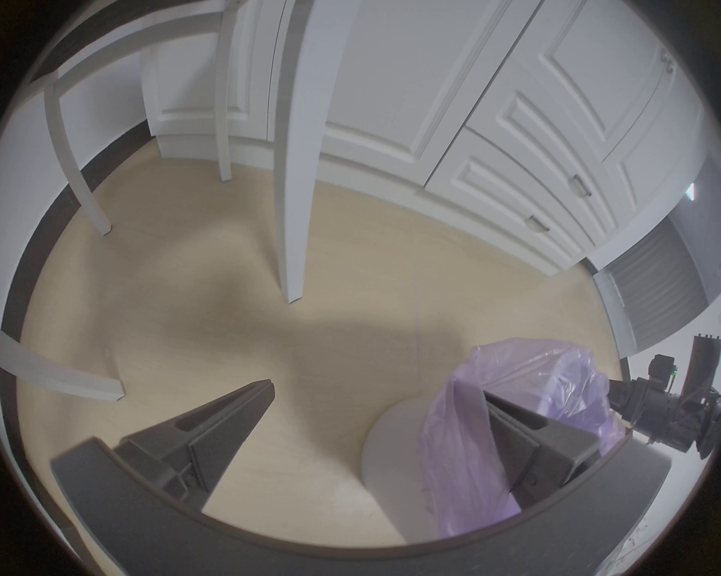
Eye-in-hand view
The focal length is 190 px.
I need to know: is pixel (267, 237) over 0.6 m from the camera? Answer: no
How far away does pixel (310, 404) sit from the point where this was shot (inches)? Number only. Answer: 9.5
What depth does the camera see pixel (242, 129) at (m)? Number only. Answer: 0.330
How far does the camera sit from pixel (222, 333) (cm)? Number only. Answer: 24.6
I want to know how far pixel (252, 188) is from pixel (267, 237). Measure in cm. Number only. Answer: 17.0
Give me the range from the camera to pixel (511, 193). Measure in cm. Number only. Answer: 40.5
